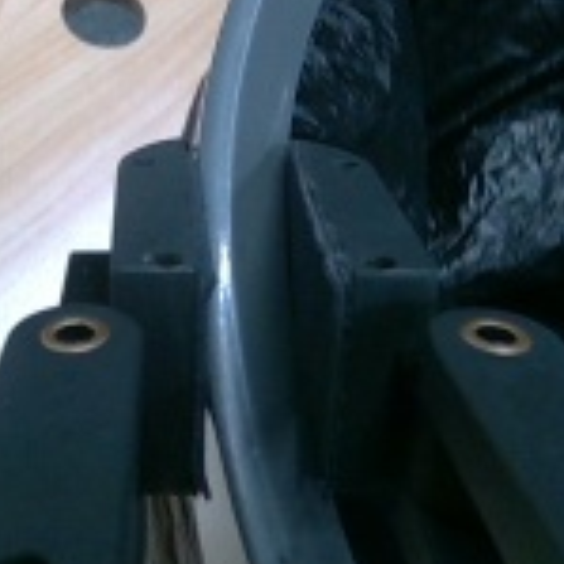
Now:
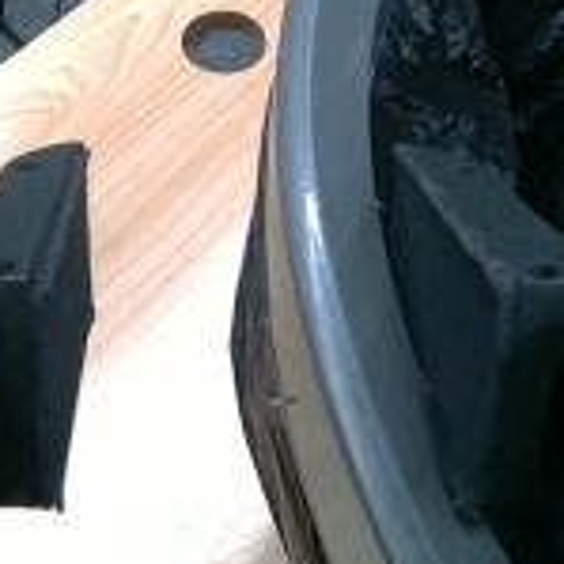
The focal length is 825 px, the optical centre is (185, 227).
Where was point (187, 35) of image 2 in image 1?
[68, 2]
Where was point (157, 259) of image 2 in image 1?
[13, 226]
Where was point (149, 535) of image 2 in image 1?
out of view
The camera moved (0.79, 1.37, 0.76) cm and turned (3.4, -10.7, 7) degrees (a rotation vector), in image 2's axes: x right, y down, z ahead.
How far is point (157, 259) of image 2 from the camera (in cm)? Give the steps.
In image 1: (13, 226)
Lens distortion: small
With the camera's turn undone = (13, 226) rotated by (-3.4, 10.7, -7) degrees = (173, 286)
Parallax in y = 286 − 259 = 27 px
Pixels from centre = 286 − 227 = 59 px
Depth = (focal length × move down − pixels from centre × move ahead) ÷ parallax = (825 × 1.37 − 59 × 0.76) ÷ 27 = (1130.25 − 44.84) ÷ 27 = 1085.41 ÷ 27 = 40.2 cm
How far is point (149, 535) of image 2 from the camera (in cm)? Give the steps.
In image 1: out of view, so can't triangulate
Estimated depth ≈ 33.9 cm
